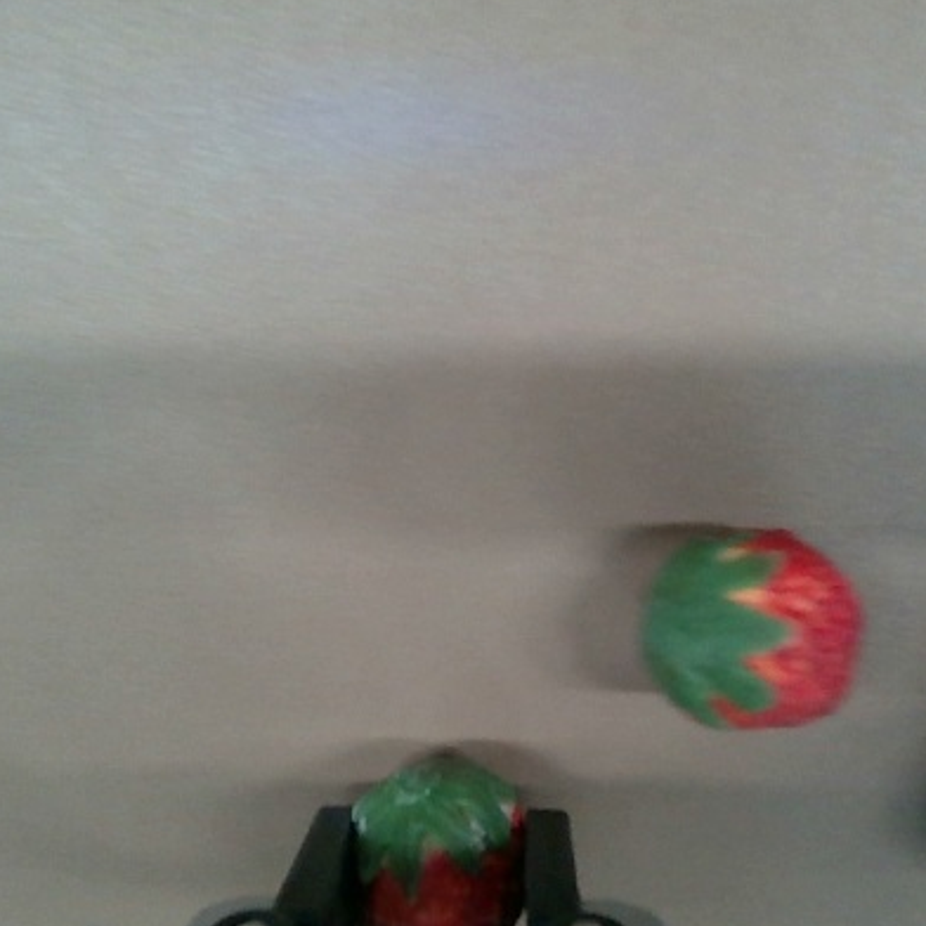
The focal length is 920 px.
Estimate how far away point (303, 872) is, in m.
0.136
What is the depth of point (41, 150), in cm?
13.4
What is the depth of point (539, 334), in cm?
13.9
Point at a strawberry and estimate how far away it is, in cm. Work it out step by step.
Pixel: (440, 825)
Opposite edges: (360, 863), (520, 863)
Size in the image = 520 - 360 = 160 px
Real size ~ 2.5 cm
Depth = focal length * real size / size in the image = 920 * 2.5 / 160 = 14.4 cm
